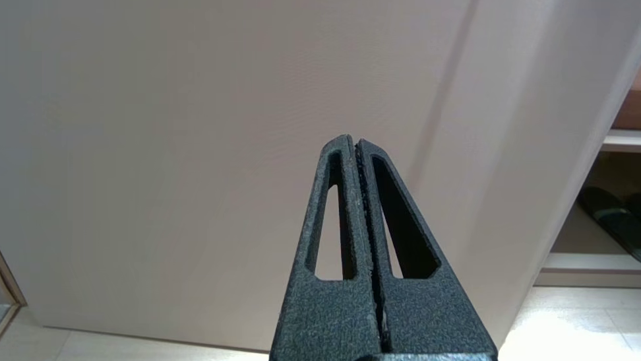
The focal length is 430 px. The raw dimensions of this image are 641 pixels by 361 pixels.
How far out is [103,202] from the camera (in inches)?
26.79

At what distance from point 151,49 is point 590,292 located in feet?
3.678

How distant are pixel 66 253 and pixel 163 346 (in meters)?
0.281

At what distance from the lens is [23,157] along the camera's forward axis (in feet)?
2.105

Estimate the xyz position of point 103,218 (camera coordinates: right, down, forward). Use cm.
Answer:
(-35.3, 6.1, 70.0)

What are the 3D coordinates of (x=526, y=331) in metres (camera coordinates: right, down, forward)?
(0.459, 0.337, 0.982)

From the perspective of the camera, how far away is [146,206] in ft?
2.216

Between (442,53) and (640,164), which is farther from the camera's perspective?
(640,164)

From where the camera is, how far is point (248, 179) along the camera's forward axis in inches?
24.64

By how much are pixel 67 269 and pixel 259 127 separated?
19.43 inches

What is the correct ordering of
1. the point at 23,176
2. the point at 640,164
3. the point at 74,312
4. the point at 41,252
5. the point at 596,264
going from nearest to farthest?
1. the point at 23,176
2. the point at 41,252
3. the point at 74,312
4. the point at 596,264
5. the point at 640,164

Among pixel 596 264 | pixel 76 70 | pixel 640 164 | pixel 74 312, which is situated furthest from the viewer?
pixel 640 164

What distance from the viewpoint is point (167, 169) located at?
629 mm

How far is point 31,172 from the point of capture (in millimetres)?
658

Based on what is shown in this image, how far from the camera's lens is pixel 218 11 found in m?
0.489

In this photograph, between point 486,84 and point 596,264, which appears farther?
point 596,264

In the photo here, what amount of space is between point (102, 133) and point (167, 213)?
0.512 feet

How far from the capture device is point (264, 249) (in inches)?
27.88

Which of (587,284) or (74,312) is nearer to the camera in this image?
(74,312)

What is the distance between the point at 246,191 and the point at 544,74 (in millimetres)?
424

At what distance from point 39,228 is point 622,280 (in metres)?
1.291

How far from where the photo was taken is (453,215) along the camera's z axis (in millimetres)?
661

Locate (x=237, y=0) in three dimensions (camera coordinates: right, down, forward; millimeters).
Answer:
(-94, -202, 480)
